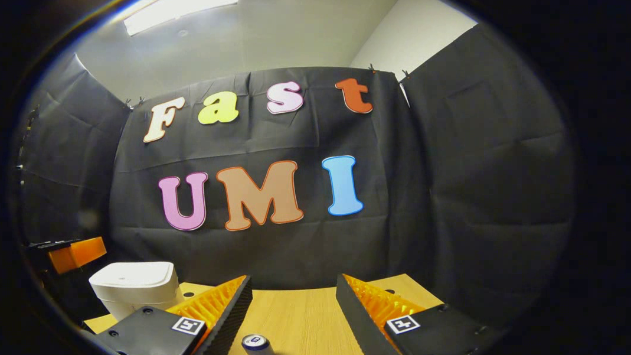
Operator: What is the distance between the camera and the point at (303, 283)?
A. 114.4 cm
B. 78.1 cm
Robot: B.
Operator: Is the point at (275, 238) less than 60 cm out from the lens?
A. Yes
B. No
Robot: B.
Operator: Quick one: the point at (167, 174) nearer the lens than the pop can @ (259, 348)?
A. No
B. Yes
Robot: A.
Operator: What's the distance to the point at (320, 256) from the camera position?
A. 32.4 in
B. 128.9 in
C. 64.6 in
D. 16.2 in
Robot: A.
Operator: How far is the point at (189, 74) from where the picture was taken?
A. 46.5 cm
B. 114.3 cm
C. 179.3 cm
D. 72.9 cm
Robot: B.
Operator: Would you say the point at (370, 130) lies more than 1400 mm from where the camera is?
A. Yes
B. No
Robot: B.
